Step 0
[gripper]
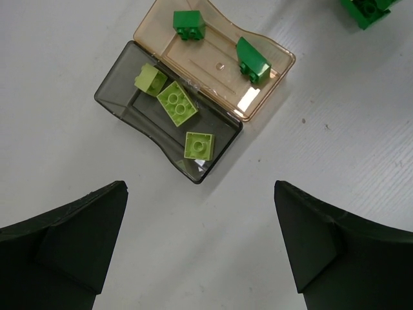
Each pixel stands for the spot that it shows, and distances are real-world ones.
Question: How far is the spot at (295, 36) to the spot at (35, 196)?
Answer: Roughly 43.2 cm

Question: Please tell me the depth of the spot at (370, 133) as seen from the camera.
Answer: Roughly 28.5 cm

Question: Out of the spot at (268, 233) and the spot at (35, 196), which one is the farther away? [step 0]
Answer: The spot at (35, 196)

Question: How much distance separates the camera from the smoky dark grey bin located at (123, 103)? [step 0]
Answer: Roughly 33.2 cm

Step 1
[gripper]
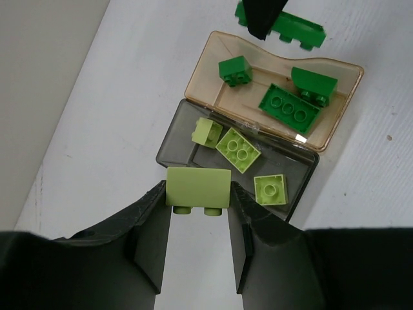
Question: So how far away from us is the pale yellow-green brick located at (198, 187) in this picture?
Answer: Roughly 12.3 cm

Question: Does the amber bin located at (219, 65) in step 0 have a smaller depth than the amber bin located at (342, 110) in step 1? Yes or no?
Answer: No

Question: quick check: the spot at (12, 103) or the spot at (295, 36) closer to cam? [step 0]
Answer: The spot at (295, 36)

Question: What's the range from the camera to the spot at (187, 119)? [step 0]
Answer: Roughly 30.4 cm

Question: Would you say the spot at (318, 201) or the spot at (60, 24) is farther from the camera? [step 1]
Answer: The spot at (60, 24)

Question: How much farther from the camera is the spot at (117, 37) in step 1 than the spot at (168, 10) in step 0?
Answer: 14.4 cm

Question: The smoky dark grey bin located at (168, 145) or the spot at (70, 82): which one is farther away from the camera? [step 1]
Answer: The spot at (70, 82)

